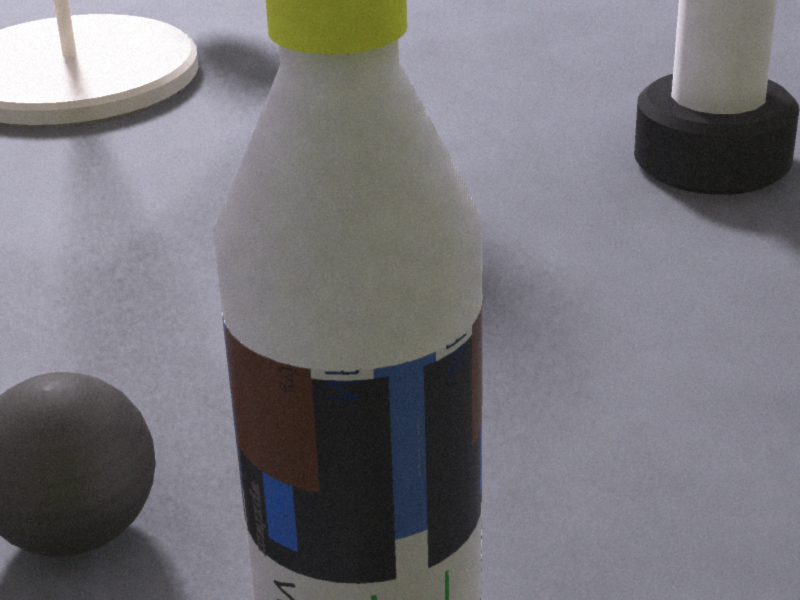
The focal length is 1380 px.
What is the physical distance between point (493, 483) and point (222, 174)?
268mm

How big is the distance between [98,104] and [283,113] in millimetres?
447

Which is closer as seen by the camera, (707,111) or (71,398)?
(71,398)

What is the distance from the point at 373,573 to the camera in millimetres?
337

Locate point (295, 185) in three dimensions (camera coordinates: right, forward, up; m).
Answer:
(-0.022, 0.295, 0.024)

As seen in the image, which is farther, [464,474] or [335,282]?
[464,474]

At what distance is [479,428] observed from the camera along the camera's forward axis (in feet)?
1.13

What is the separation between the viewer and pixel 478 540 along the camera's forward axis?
36.1 cm

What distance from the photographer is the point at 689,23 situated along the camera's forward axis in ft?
2.02

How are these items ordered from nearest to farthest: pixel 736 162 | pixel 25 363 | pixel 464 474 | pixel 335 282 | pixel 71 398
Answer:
pixel 335 282 → pixel 464 474 → pixel 71 398 → pixel 25 363 → pixel 736 162

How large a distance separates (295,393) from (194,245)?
0.31m

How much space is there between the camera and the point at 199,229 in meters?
0.62

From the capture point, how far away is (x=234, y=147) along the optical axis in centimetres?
69.5

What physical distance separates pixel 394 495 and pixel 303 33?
111 millimetres

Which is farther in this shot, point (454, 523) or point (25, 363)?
point (25, 363)

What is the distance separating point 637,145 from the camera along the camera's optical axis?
2.146ft

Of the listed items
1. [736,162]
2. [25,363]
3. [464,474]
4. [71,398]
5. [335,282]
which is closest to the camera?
[335,282]

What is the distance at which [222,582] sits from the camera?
1.385ft

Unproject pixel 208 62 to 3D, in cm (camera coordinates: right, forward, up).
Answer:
(-11.0, 79.6, 13.7)

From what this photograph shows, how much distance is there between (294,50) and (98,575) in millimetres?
208

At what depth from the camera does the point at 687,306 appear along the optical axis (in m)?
0.55

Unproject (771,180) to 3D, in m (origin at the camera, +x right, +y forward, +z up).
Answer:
(0.170, 0.634, 0.055)

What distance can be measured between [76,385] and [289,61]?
164mm
